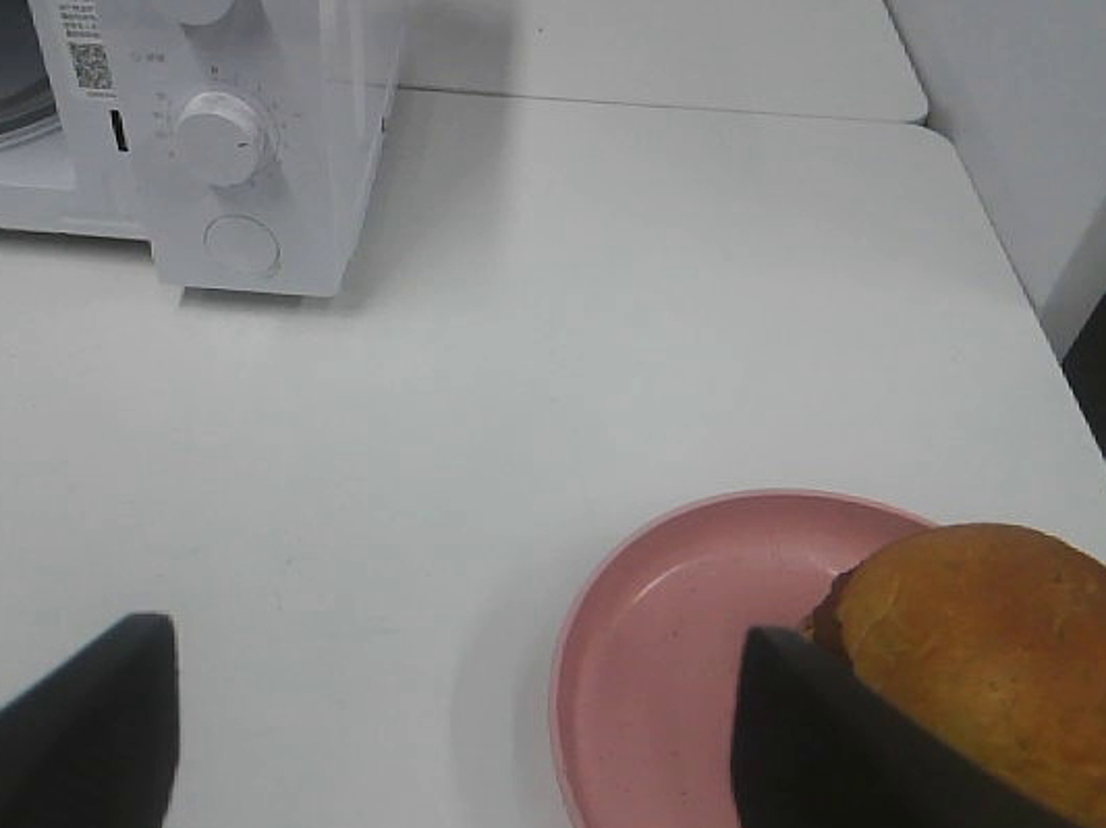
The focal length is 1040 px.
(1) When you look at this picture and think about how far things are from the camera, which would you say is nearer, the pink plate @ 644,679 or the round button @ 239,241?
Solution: The pink plate.
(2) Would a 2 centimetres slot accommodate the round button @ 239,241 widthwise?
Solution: No.
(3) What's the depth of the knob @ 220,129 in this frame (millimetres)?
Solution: 441 millimetres.
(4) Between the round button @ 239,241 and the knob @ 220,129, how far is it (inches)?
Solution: 2.8 inches.
